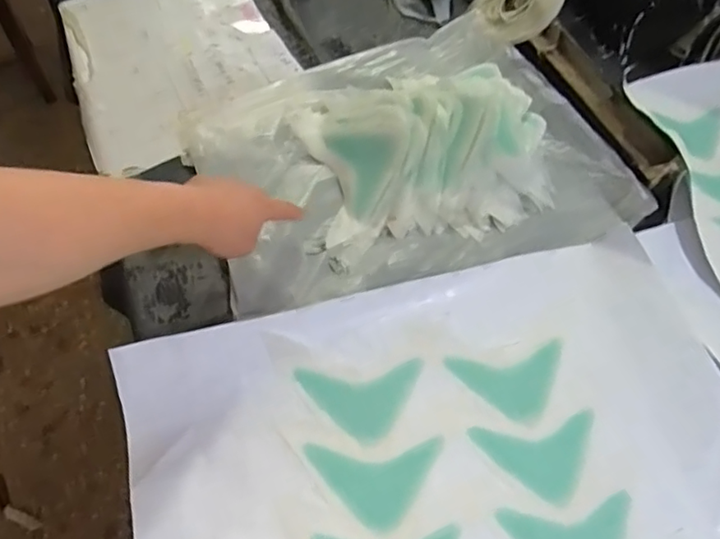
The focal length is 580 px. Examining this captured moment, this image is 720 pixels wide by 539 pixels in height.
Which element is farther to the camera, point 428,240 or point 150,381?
point 428,240

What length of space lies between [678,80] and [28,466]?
55.15 inches

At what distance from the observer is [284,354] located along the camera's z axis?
0.541m

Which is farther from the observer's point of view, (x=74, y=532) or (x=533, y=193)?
(x=74, y=532)

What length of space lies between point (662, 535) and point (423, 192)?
0.397 m

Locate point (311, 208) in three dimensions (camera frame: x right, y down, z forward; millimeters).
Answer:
(-55, -69, 653)

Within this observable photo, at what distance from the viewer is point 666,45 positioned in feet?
2.807

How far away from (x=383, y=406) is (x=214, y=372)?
0.516 ft

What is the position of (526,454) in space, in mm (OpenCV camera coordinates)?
(150, 167, 523)

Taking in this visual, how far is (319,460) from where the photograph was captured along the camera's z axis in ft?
1.664

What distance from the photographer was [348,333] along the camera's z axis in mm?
552

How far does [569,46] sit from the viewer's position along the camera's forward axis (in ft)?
2.465

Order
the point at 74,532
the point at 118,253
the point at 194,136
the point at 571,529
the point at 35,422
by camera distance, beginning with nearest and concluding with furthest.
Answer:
the point at 118,253 → the point at 571,529 → the point at 194,136 → the point at 74,532 → the point at 35,422

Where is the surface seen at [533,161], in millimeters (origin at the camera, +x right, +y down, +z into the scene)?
(202, -126, 673)

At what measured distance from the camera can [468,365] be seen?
561mm

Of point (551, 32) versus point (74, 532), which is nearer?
point (551, 32)

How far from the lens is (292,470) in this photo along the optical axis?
49.7 centimetres

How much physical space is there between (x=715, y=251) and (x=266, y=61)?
620mm

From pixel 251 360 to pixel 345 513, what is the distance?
157mm

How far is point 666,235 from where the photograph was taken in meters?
0.631

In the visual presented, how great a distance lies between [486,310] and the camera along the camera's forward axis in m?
0.583

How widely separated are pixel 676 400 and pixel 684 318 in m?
0.089

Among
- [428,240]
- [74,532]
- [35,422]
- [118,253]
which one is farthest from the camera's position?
[35,422]
